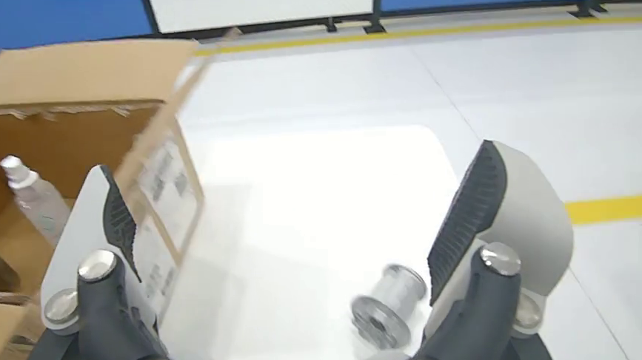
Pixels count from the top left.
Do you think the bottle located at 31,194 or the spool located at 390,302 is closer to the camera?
The spool, by the look of it.

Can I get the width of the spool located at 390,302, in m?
0.048m

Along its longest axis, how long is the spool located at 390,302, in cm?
I'd say 7.2cm.

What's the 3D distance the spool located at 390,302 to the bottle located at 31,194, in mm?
Estimated: 368mm.

